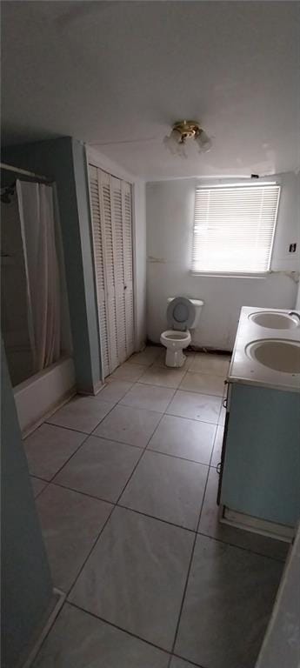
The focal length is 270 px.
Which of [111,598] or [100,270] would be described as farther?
[100,270]

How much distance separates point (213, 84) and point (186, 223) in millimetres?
1929

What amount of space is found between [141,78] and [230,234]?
2.12 meters

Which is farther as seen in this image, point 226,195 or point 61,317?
point 226,195

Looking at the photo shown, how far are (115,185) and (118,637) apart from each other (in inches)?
115

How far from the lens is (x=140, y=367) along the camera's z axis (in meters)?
3.09

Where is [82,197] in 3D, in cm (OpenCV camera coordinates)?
(-51, -104, 204)

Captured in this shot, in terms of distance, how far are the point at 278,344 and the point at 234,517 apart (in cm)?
98

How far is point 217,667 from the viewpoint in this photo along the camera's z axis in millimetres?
926

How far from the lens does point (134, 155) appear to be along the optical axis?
7.20ft

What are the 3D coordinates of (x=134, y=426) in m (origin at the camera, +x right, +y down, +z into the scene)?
(-0.12, 0.72, 2.10)

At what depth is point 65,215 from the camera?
2.04 m

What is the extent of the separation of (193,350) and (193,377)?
0.76 m

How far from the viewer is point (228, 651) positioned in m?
0.96

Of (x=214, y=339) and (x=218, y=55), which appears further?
(x=214, y=339)

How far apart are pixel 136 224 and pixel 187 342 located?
55.9 inches

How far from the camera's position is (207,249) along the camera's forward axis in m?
3.19

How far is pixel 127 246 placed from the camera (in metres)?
2.90

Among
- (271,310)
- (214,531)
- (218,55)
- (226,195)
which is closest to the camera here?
(218,55)

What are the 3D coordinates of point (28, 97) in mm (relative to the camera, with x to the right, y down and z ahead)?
(-599, -1162, 1324)

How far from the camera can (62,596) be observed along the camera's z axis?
1.10 metres

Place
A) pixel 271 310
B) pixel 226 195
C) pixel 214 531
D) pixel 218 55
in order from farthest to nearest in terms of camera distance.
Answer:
pixel 226 195
pixel 271 310
pixel 214 531
pixel 218 55

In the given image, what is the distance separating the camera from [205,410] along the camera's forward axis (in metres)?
2.31
